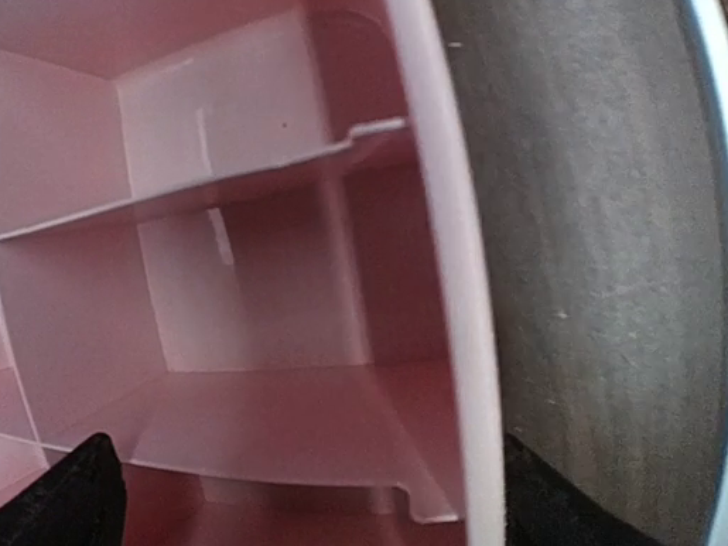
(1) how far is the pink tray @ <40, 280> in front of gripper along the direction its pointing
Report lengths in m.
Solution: 0.045 meters.
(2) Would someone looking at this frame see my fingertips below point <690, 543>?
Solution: No.
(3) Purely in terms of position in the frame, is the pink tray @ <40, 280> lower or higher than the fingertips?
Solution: Higher.
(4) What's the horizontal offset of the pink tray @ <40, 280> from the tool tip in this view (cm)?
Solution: 7.8 centimeters to the left.
